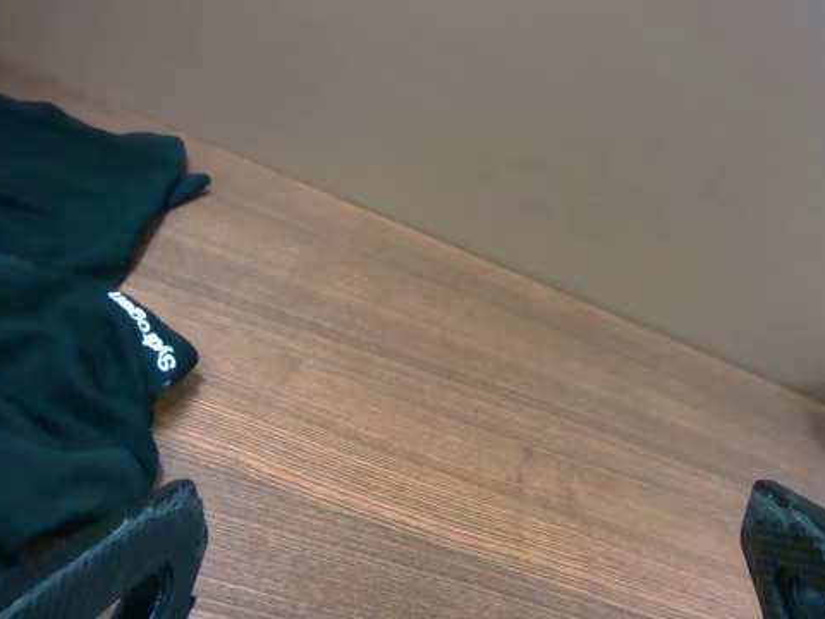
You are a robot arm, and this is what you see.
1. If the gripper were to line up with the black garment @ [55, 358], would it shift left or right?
left
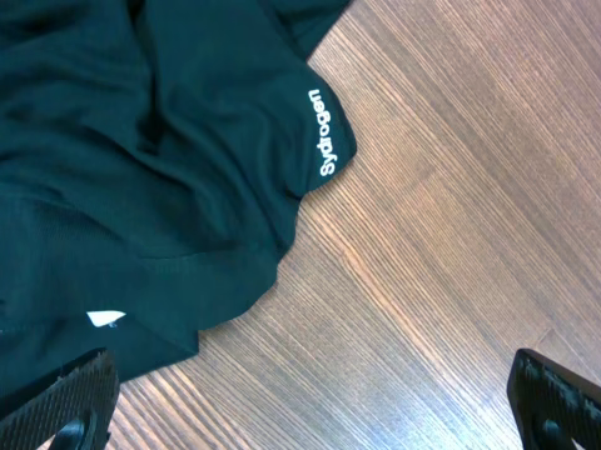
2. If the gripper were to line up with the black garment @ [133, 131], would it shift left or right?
left
